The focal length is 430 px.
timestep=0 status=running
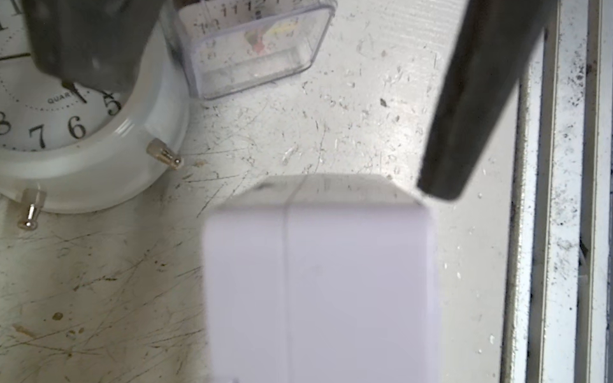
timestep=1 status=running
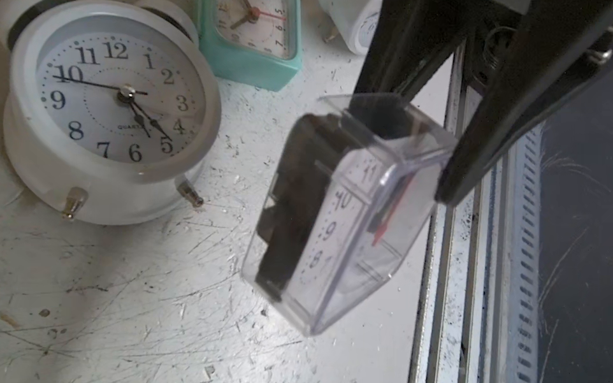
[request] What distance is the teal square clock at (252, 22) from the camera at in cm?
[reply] 25.4
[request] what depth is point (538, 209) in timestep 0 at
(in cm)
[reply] 22.3
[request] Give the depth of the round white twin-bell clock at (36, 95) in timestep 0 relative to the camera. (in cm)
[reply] 15.1
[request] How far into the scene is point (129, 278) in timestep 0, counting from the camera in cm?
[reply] 18.3
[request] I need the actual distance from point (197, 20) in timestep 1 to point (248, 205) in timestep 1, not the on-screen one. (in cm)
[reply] 9.7
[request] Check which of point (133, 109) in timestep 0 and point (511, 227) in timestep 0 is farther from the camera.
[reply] point (511, 227) in timestep 0
